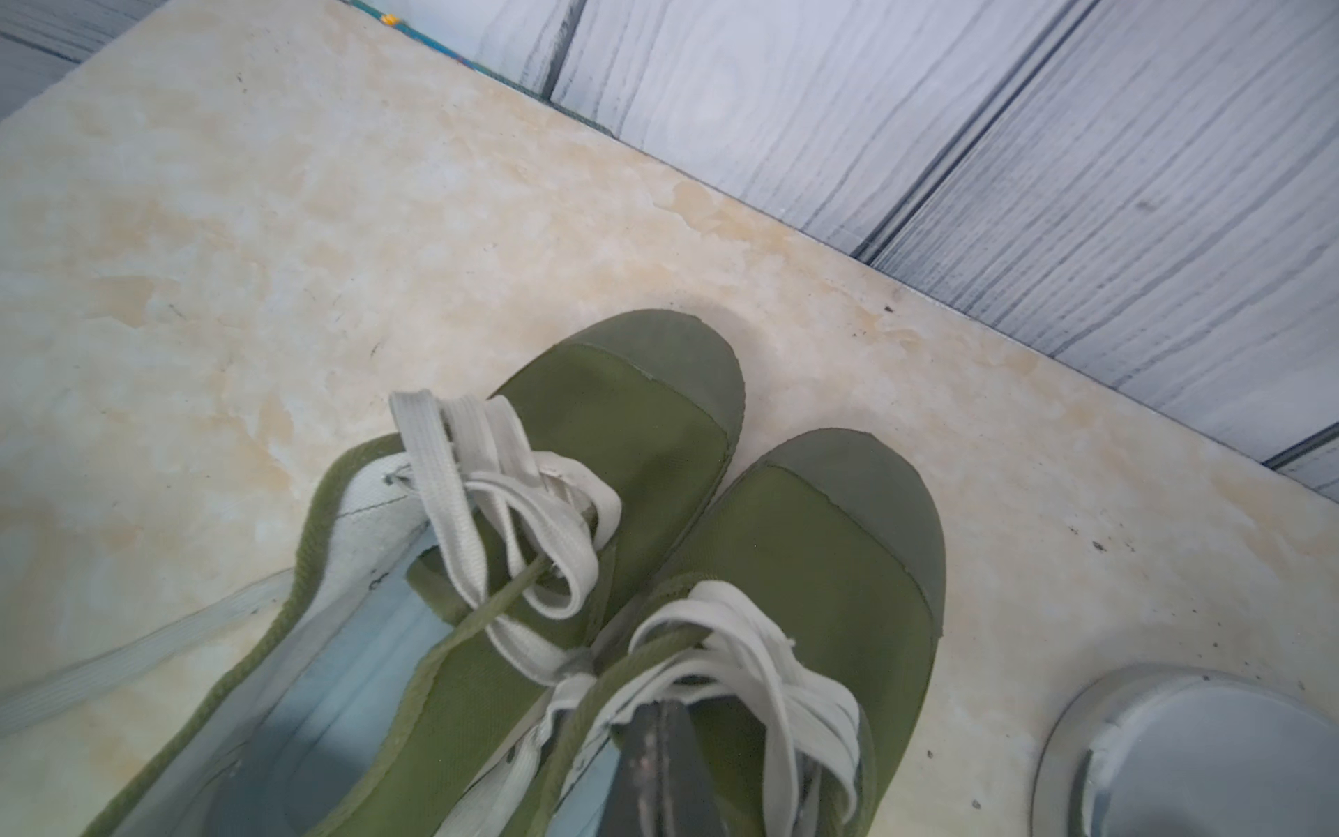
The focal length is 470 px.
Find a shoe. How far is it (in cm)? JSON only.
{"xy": [351, 727], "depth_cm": 16.4}
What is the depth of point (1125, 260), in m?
0.22
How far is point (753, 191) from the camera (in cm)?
29.3
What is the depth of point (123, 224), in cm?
25.7
